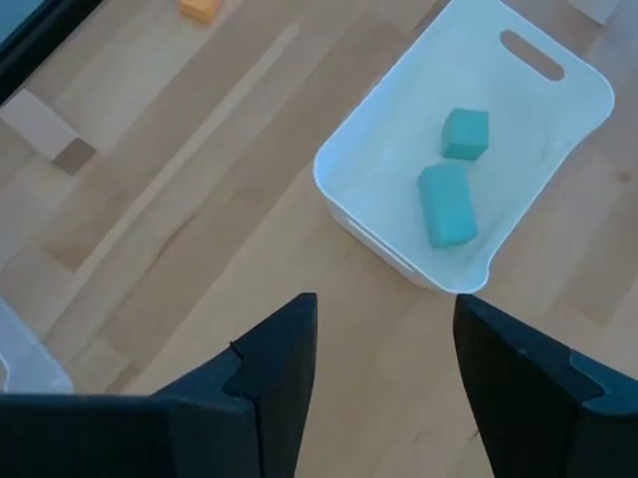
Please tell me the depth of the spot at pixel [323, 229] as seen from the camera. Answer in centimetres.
roughly 36.4 cm
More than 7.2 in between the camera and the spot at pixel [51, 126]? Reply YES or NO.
YES
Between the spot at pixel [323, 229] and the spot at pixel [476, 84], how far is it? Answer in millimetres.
roughly 189 mm
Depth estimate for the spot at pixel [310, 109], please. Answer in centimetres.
roughly 38.6 cm
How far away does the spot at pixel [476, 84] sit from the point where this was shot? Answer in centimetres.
roughly 37.7 cm
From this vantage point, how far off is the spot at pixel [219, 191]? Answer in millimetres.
roughly 370 mm
